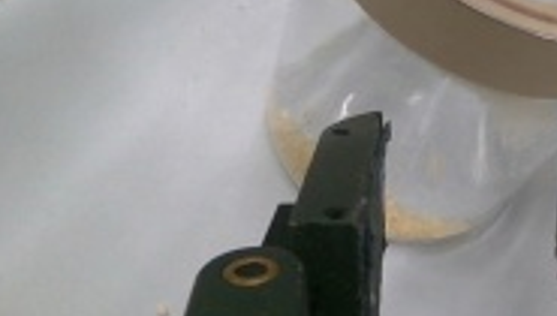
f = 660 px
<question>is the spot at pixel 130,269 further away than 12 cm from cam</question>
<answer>yes</answer>
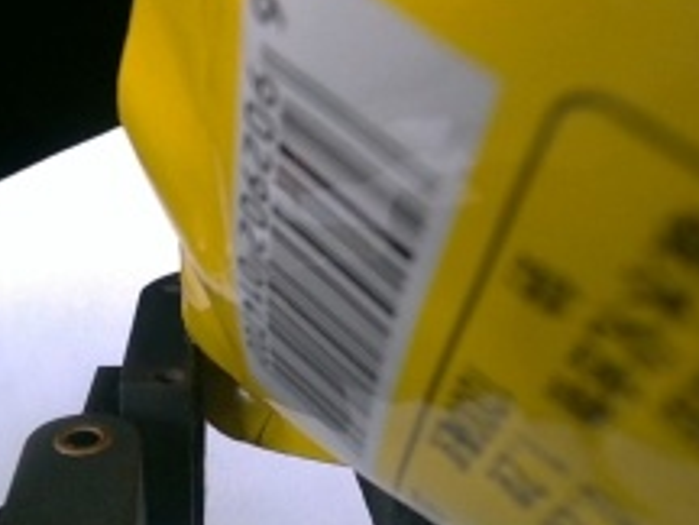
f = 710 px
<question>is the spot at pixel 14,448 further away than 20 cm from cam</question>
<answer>yes</answer>
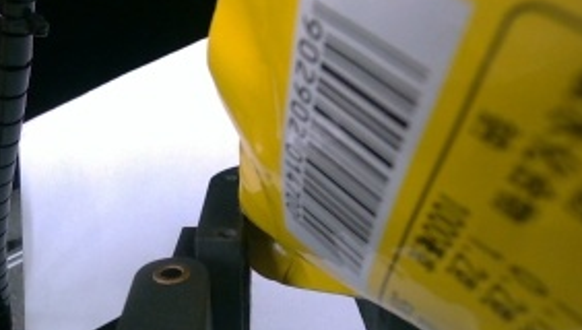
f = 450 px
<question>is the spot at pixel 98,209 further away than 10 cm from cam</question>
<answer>yes</answer>
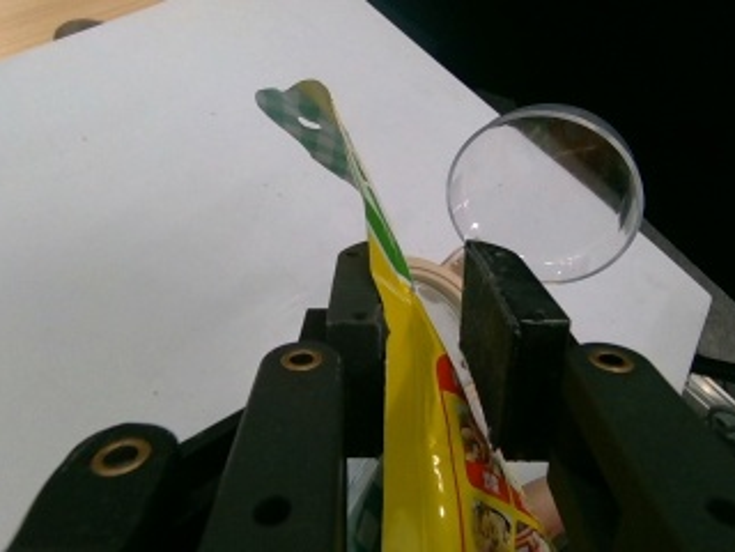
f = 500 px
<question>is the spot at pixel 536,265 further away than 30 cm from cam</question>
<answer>no</answer>
